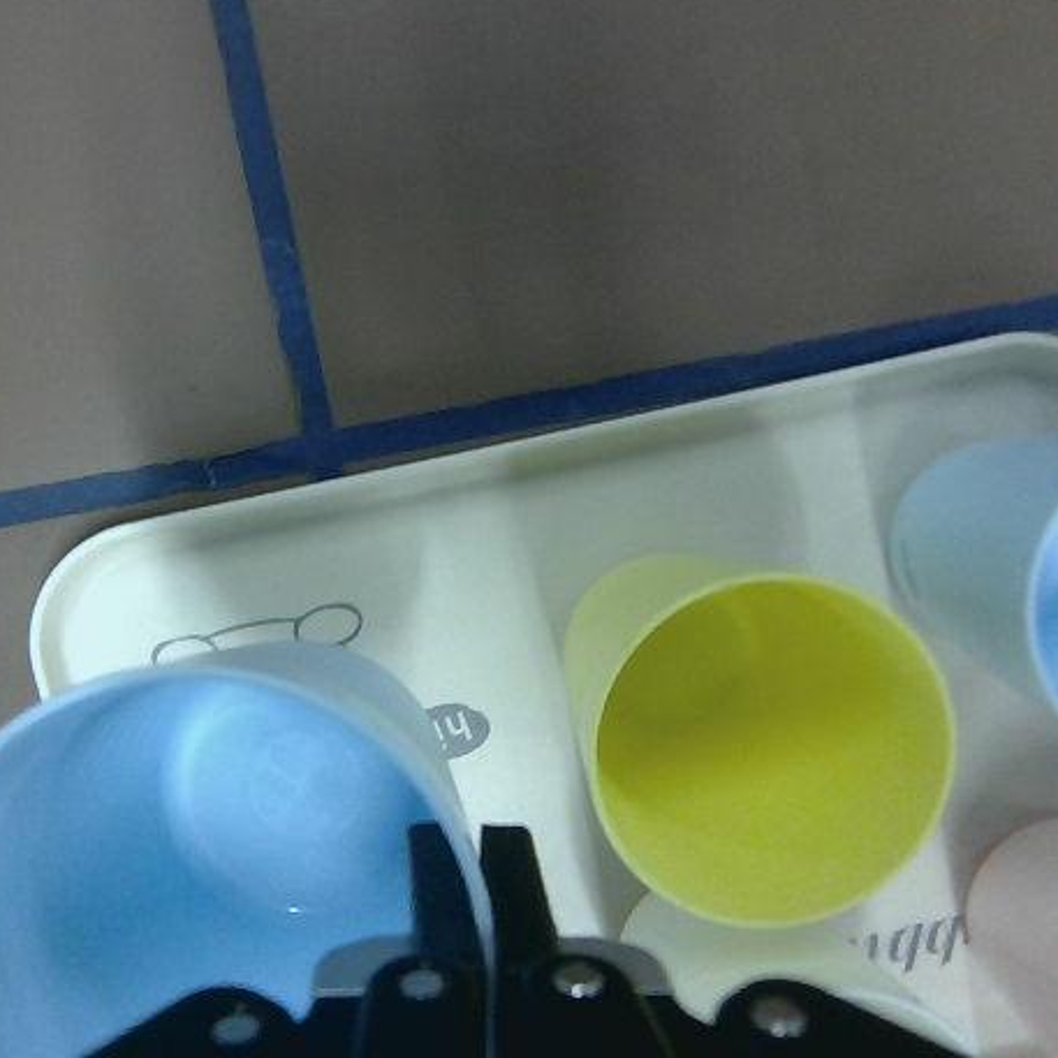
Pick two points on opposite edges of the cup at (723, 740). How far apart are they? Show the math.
Actual size: about 7.4 cm
Edges: (579, 740), (952, 740)
Size in the image = 952 - 579 = 373 px
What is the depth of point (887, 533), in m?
0.295
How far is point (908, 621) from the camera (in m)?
0.292
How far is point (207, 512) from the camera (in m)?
0.290
